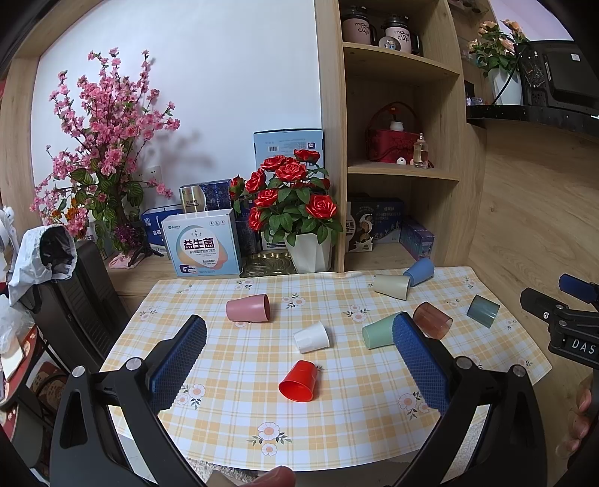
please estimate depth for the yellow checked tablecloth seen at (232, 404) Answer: 35.9 cm.
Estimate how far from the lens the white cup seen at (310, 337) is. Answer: 46.4 cm.
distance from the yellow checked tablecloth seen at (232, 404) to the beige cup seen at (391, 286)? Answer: 51.3 cm.
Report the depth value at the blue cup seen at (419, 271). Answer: 66.5 cm.
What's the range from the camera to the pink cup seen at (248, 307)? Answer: 55.0 cm.
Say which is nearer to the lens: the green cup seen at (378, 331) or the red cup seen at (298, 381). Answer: The red cup.
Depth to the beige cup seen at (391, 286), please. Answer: 62.1 cm.
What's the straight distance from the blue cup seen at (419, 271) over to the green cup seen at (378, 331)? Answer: 31.5 cm.
